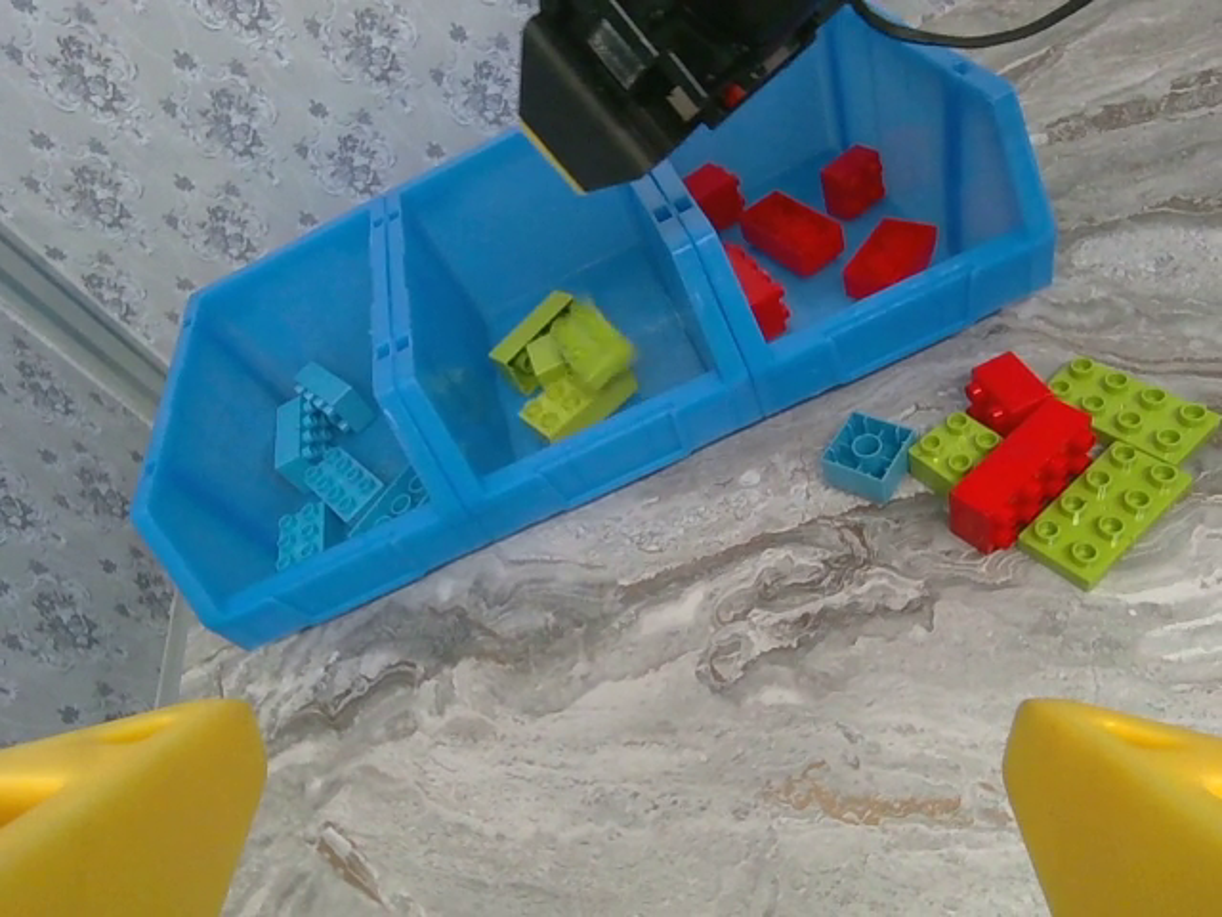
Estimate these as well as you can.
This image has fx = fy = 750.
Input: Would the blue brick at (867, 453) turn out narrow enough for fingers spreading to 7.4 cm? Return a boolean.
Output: true
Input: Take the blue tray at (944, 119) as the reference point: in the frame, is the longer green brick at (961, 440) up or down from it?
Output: down
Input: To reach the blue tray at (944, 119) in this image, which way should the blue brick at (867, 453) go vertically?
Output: up
